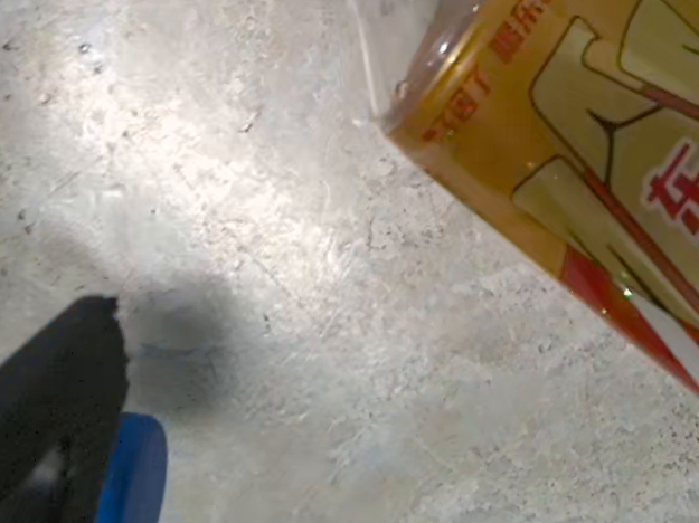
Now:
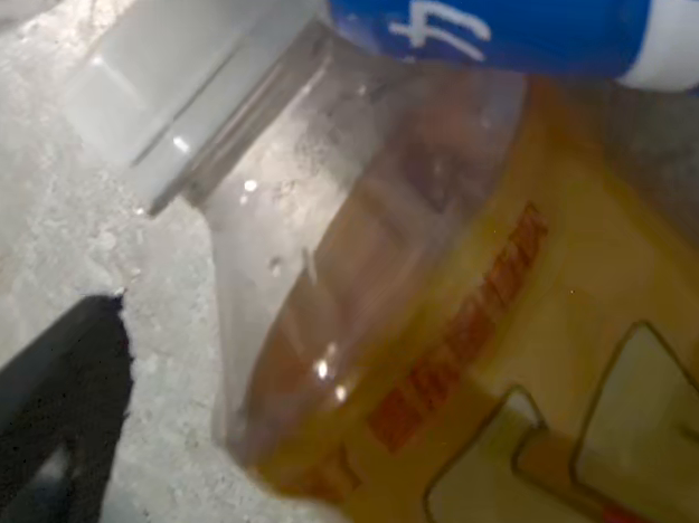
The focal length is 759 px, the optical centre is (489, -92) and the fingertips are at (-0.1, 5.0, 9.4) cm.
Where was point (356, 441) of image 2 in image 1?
[483, 61]
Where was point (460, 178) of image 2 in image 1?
out of view
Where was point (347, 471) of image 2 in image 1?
[480, 83]
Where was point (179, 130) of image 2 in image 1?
out of view
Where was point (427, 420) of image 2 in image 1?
[526, 39]
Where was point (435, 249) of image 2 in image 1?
out of view
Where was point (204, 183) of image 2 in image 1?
out of view
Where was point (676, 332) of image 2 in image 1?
out of view
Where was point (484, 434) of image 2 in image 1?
[561, 45]
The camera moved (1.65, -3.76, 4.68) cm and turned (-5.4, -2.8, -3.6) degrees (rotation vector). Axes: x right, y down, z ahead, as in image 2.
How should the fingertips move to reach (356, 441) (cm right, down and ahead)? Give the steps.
Match in image 1: (483, 61)
Lens distortion: small
Without the rotation = (483, 61) rotated by (5.4, 2.8, 3.6) degrees = (513, -12)
Parallax in y = -12 - 441 = -453 px
Pixels from centre = -12 - (-92) = 80 px
Depth = (focal length × move down - pixels from centre × move ahead) / parallax = (759 × (-3.76) - 80 × 4.68) / (-453) = (-2853.84 - 374.4) / (-453) = -3228.24 / (-453) = 7.1 cm
Right of the camera ≈ -1.3 cm
Down from the camera ≈ 4.7 cm
Offset = (right, down, depth) - fingertips = (-1.3, 4.7, 7.1) - (-0.1, 5.0, 9.4) = (-1.2, -0.3, -2.3) cm
Would the fingertips close on that exact spot? maybe
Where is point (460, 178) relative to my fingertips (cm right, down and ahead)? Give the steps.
Match in image 1: out of view, so can't triangulate
Depth ≈ 8.3 cm
Right of the camera ≈ -0.3 cm
Down from the camera ≈ 2.8 cm
Offset = (right, down, depth) - fingertips = (-0.3, 2.8, 8.3) - (-0.1, 5.0, 9.4) = (-0.2, -2.2, -1.1) cm
Would the fingertips close on that exact spot? no
